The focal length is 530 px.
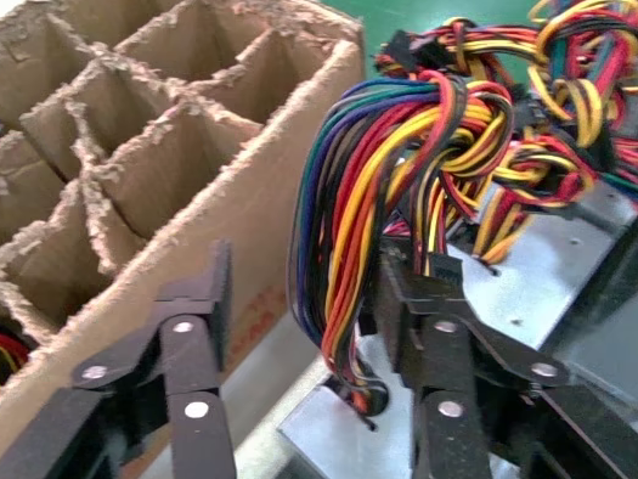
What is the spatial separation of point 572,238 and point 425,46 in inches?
5.42

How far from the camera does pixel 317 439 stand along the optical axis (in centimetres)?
26.9

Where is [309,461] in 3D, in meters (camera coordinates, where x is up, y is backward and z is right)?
(-0.113, -0.266, -0.005)

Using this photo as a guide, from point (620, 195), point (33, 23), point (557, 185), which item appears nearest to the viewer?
point (557, 185)

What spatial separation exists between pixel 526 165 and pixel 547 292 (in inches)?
2.74

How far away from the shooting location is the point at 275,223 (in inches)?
15.87

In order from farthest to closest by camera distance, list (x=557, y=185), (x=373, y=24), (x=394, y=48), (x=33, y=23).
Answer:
(x=373, y=24) → (x=33, y=23) → (x=394, y=48) → (x=557, y=185)

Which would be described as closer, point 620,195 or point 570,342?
point 620,195

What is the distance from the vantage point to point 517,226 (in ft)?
0.870

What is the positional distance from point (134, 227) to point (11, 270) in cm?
9.9

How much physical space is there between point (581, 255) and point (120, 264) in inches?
10.61

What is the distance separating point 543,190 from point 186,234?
19.7 cm

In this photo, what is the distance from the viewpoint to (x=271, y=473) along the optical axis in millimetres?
299

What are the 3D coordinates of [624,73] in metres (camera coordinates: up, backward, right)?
(0.068, -0.231, 0.124)

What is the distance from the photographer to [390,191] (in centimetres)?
16.6

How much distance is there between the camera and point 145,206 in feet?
1.337

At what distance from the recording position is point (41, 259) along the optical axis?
14.05 inches

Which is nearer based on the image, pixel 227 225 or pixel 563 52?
pixel 563 52

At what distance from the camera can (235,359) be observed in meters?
0.519

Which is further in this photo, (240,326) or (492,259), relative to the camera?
(240,326)

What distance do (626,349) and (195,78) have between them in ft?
1.303

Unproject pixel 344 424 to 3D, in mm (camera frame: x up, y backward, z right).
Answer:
(-94, -269, 12)

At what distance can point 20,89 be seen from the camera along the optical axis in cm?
45.0
